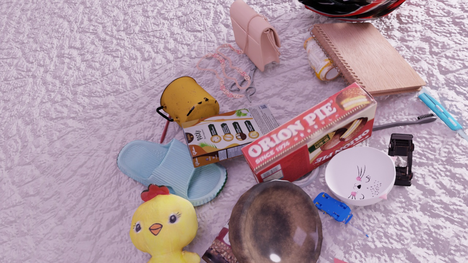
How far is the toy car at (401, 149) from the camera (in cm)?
60.0
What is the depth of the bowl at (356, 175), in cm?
59.0
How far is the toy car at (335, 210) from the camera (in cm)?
59.6
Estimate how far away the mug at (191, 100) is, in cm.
74.0
